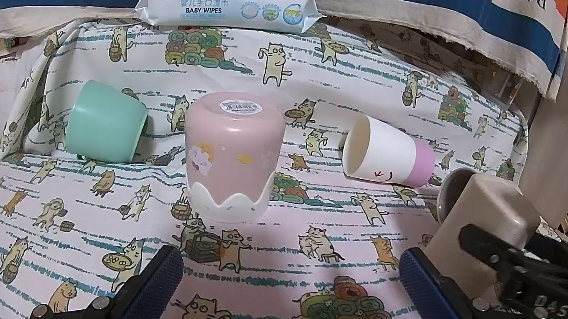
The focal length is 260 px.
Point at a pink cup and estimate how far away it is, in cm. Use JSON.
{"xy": [233, 131], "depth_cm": 17.6}
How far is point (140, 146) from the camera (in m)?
0.299
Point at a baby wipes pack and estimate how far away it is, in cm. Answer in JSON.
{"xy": [266, 5], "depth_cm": 24.0}
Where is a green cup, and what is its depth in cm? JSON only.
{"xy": [105, 123], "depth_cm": 22.5}
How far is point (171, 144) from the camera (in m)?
0.312
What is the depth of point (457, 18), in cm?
25.4
